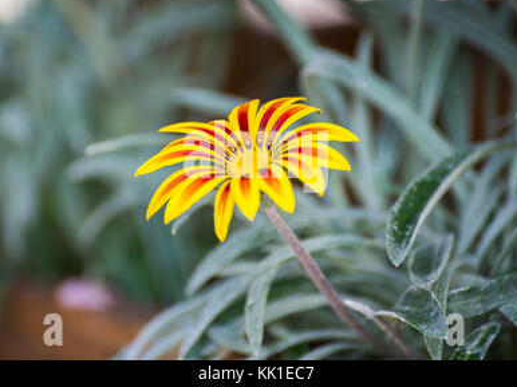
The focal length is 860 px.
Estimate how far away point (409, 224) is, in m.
0.304
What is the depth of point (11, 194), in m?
0.578
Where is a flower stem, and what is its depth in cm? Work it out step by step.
Pixel: (318, 276)
Endpoints: (267, 206), (382, 348)
Apparent size = √((382 − 267)² + (348 − 206)²) = 183 px
Real size ≈ 6.3 cm
Distance from the camera = focal length × real size ÷ apparent size = 860 × 6.3 ÷ 183 = 29.6 cm
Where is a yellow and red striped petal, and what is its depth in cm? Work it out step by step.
Pixel: (319, 133)
Endpoints: (277, 141), (354, 134)
Apparent size = √((354 − 277)² + (141 − 134)²) = 77 px
Real size ≈ 2.5 cm
Distance from the camera = focal length × real size ÷ apparent size = 860 × 2.5 ÷ 77 = 27.9 cm
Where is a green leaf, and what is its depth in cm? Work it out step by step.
Pixel: (379, 99)
Endpoints: (316, 54), (450, 150)
Apparent size = √((450 − 316)² + (150 − 54)²) = 165 px
Real size ≈ 7.5 cm
Distance from the camera = focal length × real size ÷ apparent size = 860 × 7.5 ÷ 165 = 39.1 cm
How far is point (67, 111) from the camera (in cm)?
58.5
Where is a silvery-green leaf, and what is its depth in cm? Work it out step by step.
Pixel: (427, 198)
Endpoints: (387, 251), (489, 142)
Apparent size = √((489 − 387)² + (251 − 142)²) = 149 px
Real size ≈ 5.4 cm
Distance from the camera = focal length × real size ÷ apparent size = 860 × 5.4 ÷ 149 = 31.2 cm
